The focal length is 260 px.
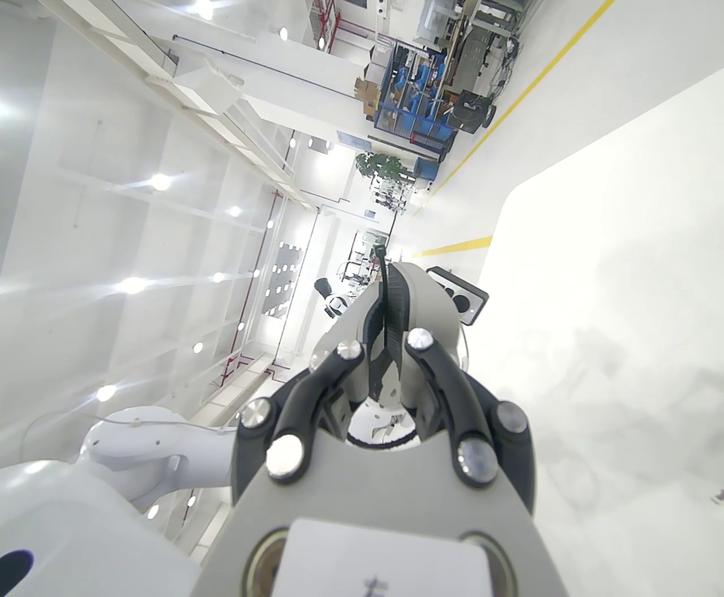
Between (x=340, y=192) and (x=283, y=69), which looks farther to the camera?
(x=340, y=192)

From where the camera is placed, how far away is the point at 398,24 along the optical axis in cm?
452.9

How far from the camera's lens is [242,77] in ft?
13.65

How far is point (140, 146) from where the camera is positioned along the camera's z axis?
373.7 centimetres

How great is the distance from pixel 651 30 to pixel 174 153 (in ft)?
18.82

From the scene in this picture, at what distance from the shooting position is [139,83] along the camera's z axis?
140.18 inches

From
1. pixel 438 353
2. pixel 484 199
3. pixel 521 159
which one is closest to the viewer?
pixel 438 353

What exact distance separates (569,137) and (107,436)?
2186 millimetres

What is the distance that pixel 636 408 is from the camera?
0.797ft

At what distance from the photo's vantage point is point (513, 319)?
18.20 inches

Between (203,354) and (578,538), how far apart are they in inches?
280.20

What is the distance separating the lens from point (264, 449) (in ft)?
0.21

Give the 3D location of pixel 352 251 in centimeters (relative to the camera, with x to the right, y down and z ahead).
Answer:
(-85.9, -76.0, 701.4)

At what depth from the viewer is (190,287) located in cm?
505.0

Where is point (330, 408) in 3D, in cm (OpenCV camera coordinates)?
(-1.6, 3.9, 7.6)

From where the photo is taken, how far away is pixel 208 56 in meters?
3.78

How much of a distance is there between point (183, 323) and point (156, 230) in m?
1.91

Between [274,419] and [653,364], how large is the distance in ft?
1.11

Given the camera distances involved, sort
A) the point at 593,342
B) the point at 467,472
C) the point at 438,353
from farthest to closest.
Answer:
the point at 593,342 > the point at 438,353 > the point at 467,472

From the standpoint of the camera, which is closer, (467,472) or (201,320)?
(467,472)

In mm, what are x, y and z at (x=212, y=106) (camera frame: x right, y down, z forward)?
(-2627, -2659, 3882)

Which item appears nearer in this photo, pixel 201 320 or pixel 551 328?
pixel 551 328

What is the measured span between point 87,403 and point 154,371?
954 millimetres
